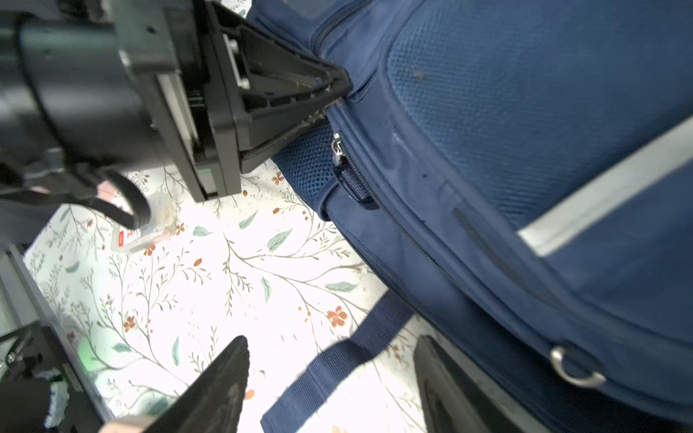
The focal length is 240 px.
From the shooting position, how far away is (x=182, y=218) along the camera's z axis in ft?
0.957

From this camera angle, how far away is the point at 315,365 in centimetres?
18.4

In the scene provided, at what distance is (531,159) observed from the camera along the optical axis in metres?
0.077

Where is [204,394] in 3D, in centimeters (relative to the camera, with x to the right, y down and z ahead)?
(-3.5, 4.6, 6.5)

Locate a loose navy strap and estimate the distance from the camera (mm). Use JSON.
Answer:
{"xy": [348, 360], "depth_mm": 178}

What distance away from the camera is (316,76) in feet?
0.470

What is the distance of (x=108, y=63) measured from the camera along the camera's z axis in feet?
0.279

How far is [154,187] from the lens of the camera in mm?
329

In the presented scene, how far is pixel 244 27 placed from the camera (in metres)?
0.121

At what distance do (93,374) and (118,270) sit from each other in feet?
0.334

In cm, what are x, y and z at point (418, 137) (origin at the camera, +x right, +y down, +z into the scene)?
(3.2, -2.6, 9.3)

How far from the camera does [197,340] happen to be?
0.228 meters

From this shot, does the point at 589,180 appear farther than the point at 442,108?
No

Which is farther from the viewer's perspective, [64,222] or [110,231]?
[64,222]

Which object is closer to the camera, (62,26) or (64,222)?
(62,26)

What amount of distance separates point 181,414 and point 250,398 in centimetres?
16.7

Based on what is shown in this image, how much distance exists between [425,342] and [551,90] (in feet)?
0.303

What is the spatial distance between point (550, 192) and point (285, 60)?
5.28 inches
